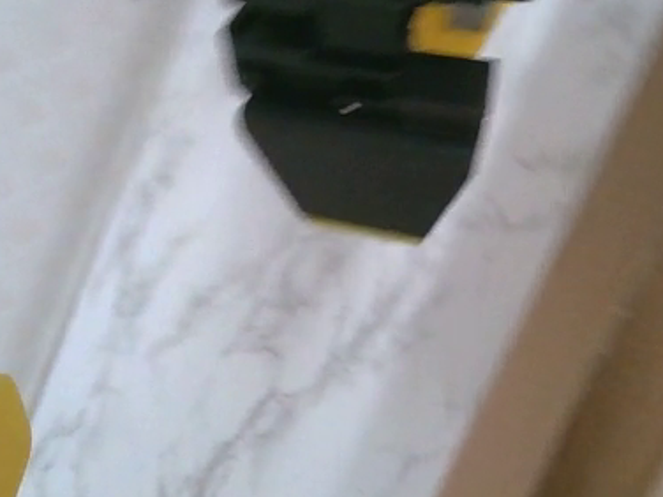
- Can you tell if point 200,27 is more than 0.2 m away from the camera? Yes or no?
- yes
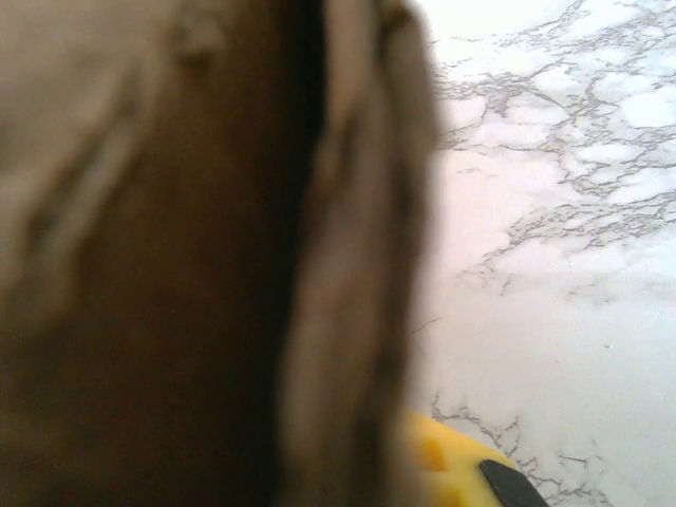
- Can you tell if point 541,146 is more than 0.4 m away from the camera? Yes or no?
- no
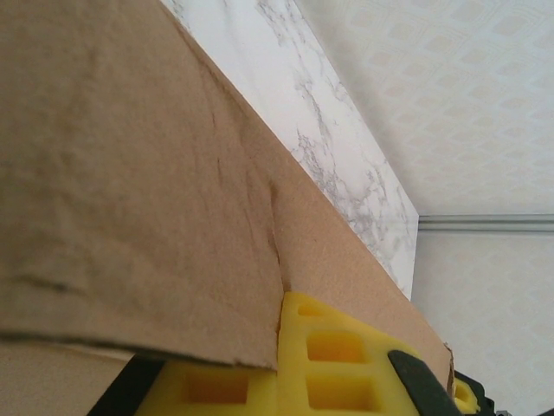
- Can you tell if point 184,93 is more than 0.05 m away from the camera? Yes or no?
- yes
